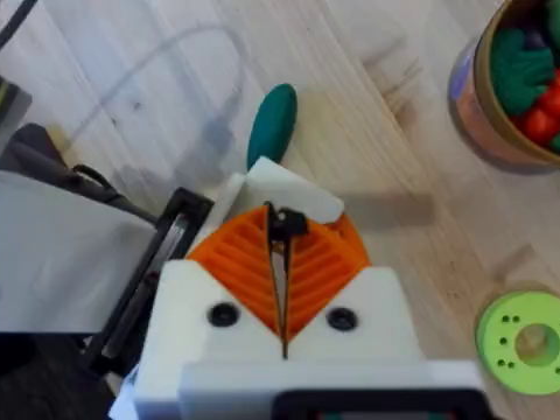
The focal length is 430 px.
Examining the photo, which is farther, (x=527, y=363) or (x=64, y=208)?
(x=527, y=363)

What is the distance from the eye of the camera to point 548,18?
0.317 meters

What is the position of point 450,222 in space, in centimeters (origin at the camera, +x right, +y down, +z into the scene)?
(15.5, 1.1, 39.0)

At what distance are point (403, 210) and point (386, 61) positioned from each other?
13.8 centimetres

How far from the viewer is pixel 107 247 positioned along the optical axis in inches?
7.16

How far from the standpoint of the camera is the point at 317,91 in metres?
0.393

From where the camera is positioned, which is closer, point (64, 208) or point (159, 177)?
point (64, 208)

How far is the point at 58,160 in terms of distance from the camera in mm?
401

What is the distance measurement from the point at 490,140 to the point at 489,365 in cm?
19.4

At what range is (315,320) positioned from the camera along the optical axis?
5.52 inches

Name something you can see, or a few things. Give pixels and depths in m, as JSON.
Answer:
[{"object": "lime-green disc", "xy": [533, 342], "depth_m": 0.386}, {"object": "bucket", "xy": [499, 114], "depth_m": 0.292}, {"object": "vegetable", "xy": [272, 120], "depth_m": 0.366}]

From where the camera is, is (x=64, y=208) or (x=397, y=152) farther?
(x=397, y=152)

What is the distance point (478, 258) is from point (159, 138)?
0.315 metres

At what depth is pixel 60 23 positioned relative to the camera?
0.402 metres

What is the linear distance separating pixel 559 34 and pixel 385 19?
0.458 ft

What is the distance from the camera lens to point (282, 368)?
11.3cm

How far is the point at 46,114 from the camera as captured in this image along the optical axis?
0.405 metres

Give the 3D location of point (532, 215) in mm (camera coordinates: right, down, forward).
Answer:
(227, 5, 387)
